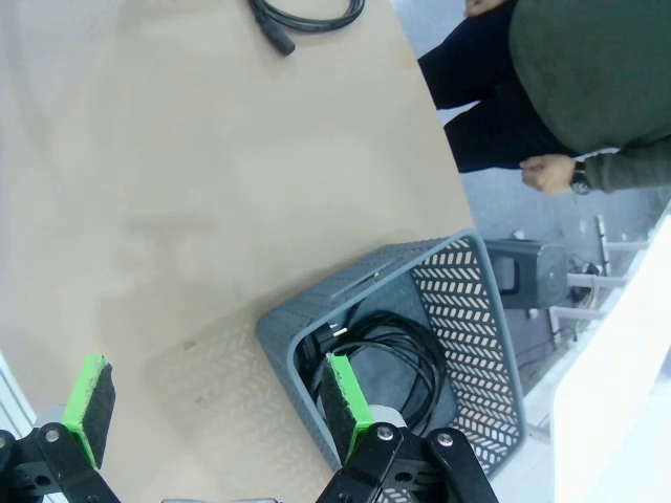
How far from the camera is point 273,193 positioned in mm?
382

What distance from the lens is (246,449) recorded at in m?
0.37

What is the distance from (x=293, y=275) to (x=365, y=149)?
14.9 cm

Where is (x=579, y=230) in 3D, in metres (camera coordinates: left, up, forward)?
(-1.309, 0.175, 1.708)

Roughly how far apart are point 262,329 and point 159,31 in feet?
1.27

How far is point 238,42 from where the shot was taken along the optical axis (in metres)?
0.39

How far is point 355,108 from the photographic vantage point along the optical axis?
0.39 meters

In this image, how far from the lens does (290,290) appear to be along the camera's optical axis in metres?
0.38

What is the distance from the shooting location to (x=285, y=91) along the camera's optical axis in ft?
1.27

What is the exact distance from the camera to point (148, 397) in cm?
37.4

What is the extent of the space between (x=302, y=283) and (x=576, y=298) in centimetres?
183.7

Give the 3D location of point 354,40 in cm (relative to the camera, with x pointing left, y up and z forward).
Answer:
(-2.9, 25.7, 38.8)

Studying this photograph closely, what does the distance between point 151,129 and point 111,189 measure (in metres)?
0.08

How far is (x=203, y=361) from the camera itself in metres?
0.38

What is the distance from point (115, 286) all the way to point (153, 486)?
0.796 feet

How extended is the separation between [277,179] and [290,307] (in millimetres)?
132

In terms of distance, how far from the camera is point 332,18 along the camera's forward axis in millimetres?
390

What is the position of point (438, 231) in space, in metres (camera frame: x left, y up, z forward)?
(-0.112, 0.033, 0.381)
